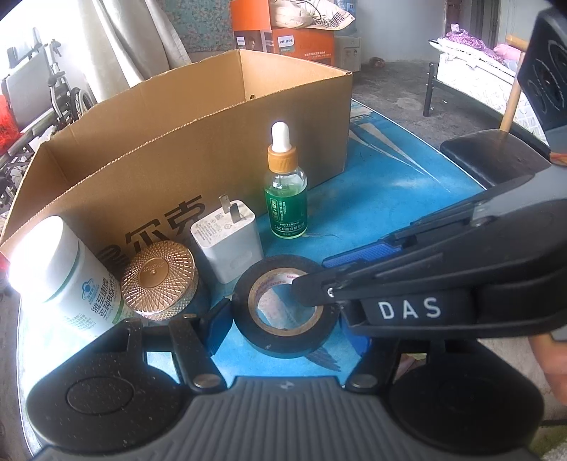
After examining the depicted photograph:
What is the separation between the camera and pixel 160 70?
0.976 meters

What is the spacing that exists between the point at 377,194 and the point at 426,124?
4.633 feet

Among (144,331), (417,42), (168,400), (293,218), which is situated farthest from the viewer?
(417,42)

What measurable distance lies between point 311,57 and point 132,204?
1470 mm

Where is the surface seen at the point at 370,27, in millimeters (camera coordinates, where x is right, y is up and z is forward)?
(818, 2086, 1831)

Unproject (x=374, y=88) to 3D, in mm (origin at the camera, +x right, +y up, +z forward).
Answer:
(664, 1159, 1659)

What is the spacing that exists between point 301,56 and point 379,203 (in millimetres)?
1337

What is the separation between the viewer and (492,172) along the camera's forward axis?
1.191 feet

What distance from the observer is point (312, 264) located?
0.536ft

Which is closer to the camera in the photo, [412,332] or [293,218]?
[412,332]

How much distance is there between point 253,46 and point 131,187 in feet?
4.847

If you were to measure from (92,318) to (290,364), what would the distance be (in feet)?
0.432

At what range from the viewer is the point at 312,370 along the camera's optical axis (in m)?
0.159

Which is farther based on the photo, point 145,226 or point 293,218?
point 293,218

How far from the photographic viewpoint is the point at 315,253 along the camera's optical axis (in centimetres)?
21.6

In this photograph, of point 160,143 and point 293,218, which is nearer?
point 160,143

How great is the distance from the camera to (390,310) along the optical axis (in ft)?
0.246

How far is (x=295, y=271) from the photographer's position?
16.1 cm

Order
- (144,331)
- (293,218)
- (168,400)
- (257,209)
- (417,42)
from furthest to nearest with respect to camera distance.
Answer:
1. (417,42)
2. (257,209)
3. (293,218)
4. (144,331)
5. (168,400)

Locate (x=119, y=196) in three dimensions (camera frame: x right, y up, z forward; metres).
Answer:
(-0.107, 0.030, 0.144)

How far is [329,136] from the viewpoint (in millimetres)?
227

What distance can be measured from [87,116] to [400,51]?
3.180 metres

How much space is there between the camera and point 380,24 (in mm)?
1841
